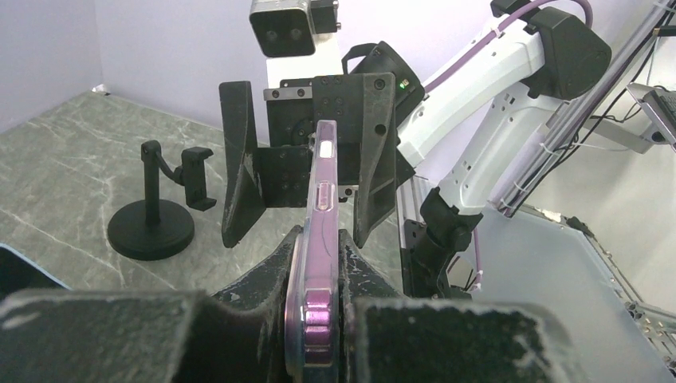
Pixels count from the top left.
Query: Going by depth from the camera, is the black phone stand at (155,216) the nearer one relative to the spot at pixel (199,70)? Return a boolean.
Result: true
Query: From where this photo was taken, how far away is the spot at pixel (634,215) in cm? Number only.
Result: 109.7
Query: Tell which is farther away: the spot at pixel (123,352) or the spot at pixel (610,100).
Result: spot at pixel (610,100)
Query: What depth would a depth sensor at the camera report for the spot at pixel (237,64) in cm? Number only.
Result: 73.4
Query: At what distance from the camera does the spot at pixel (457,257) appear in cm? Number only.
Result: 65.7
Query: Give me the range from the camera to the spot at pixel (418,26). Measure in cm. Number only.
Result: 66.1
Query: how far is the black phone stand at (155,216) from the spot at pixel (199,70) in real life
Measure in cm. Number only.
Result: 40.2
